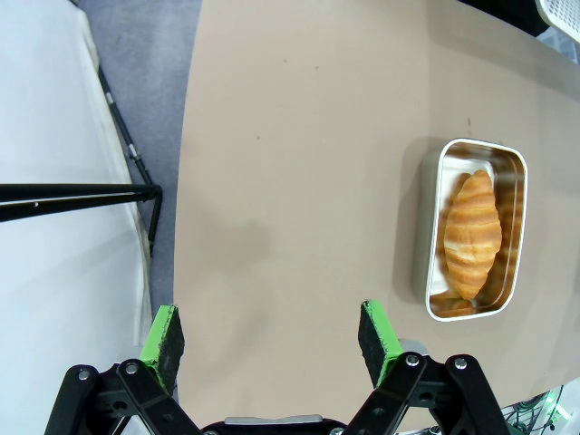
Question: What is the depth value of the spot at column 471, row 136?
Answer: 34.2cm.

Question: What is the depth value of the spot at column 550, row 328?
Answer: 39.5cm.

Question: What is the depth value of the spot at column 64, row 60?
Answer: 83.6cm.

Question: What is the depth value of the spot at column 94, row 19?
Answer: 102.0cm.

